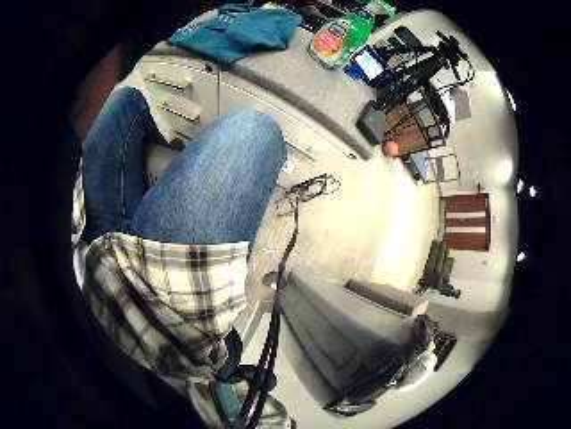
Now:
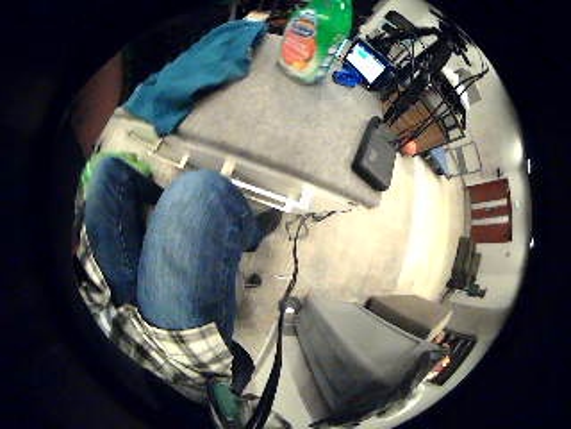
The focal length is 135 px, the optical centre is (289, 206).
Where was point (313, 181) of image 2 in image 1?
[327, 127]
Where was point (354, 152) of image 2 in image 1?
[357, 117]
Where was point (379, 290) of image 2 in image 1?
[356, 274]
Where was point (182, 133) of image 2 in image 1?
[237, 69]
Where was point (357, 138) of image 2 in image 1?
[360, 109]
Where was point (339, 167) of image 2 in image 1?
[347, 124]
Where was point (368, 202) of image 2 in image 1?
[365, 153]
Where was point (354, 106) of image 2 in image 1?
[358, 90]
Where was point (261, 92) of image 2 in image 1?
[295, 62]
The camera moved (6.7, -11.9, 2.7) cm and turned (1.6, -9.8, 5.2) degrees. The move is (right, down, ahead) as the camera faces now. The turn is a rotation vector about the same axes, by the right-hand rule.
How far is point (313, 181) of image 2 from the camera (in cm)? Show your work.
Same point in image 1: (327, 127)
Lens distortion: too large to triangulate
Depth: about 18.5 cm
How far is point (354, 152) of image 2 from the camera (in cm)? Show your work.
Same point in image 1: (357, 117)
Lens distortion: too large to triangulate
Depth: about 19.5 cm
